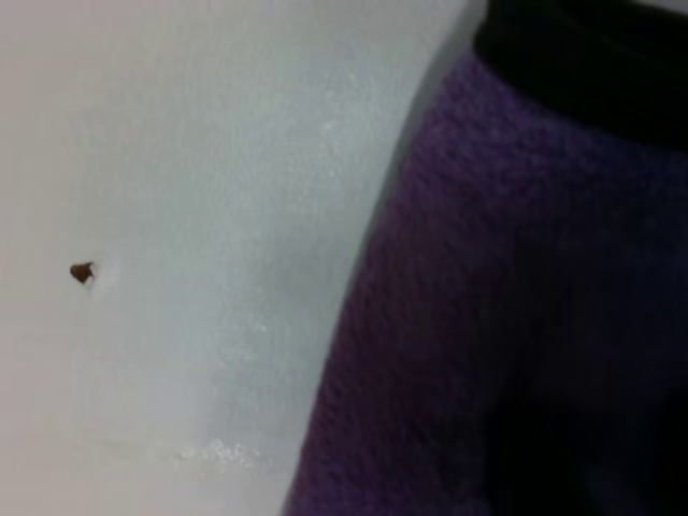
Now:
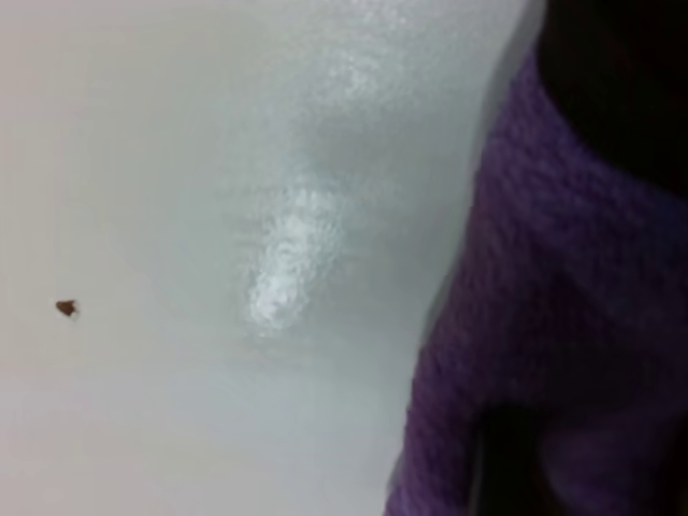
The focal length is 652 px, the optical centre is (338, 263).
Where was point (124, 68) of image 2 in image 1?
out of view
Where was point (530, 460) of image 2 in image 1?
on the gripper
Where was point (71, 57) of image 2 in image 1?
out of view
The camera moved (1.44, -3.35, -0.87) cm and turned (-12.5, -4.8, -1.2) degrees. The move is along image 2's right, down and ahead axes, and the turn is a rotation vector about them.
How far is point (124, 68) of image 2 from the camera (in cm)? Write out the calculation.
Same point in image 1: out of view, so can't triangulate
Depth ~ 9.7 cm
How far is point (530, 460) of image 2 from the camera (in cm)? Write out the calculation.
Same point in image 1: it moves with the camera, so can't triangulate
Depth ~ 9.8 cm
